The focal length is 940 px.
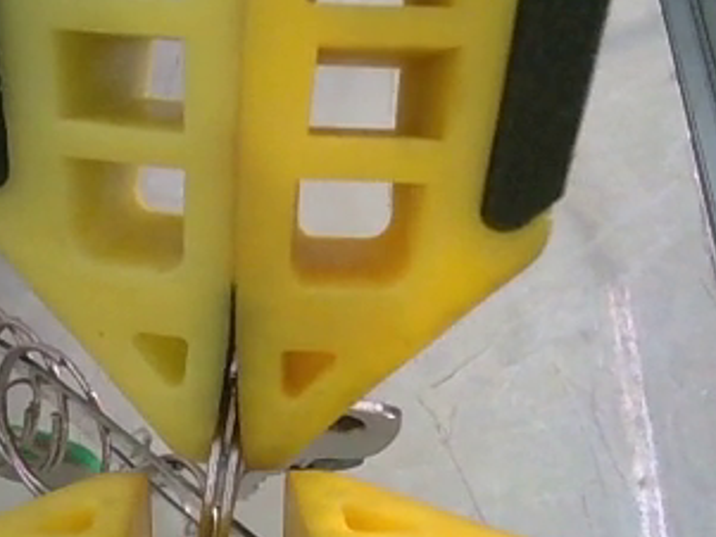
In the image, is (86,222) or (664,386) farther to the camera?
(664,386)

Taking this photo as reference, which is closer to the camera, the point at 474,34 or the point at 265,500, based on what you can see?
the point at 474,34

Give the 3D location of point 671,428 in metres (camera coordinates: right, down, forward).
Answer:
(0.080, 0.041, 0.261)

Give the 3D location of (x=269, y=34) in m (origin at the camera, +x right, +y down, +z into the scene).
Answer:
(-0.007, -0.018, 0.069)

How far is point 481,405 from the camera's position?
259 mm

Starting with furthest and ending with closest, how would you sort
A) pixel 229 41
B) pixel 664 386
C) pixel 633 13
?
pixel 633 13, pixel 664 386, pixel 229 41

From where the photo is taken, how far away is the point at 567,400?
262mm

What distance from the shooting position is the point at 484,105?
0.238ft

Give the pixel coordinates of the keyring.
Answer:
(220, 514)

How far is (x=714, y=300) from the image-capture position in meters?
0.279

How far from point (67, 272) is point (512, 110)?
0.039 metres

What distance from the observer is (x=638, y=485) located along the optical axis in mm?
253

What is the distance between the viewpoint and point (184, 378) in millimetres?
85

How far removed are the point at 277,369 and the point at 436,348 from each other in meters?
0.184

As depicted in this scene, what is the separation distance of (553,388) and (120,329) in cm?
19.7

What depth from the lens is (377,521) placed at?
83 mm

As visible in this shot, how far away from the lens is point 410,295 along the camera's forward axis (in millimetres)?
81
